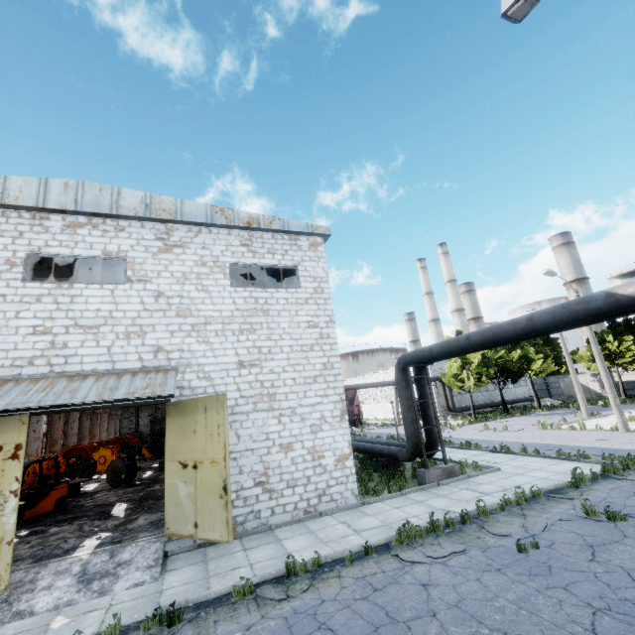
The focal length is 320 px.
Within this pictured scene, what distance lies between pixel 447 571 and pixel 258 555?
474 cm

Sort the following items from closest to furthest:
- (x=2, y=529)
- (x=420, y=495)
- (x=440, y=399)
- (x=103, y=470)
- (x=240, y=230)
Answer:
(x=2, y=529) < (x=420, y=495) < (x=240, y=230) < (x=103, y=470) < (x=440, y=399)

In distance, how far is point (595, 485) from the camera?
10.5 meters

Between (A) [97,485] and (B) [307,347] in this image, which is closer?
(B) [307,347]

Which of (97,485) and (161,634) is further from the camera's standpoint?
(97,485)

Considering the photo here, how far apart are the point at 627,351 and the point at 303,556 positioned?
148ft

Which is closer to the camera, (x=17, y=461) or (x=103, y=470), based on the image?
(x=17, y=461)

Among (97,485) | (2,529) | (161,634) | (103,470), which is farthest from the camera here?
(103,470)

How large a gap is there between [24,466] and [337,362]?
13.8m

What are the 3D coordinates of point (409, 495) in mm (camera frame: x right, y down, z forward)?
(3415, 6626, 11812)

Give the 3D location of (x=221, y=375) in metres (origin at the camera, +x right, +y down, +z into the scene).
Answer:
(-3.42, 2.08, 11.35)

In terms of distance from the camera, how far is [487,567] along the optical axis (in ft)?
21.6

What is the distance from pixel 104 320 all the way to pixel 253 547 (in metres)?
8.41

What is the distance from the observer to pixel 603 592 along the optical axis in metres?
5.39

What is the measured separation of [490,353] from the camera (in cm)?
3575

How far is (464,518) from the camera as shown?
876 centimetres

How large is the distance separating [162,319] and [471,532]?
11.3 meters

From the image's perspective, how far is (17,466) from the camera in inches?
307

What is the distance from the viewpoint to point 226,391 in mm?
11258

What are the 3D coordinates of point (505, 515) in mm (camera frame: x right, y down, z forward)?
(5339, 5621, 9016)

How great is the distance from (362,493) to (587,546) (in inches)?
286

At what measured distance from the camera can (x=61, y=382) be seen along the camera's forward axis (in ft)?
30.4

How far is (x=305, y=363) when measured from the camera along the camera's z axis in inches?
495
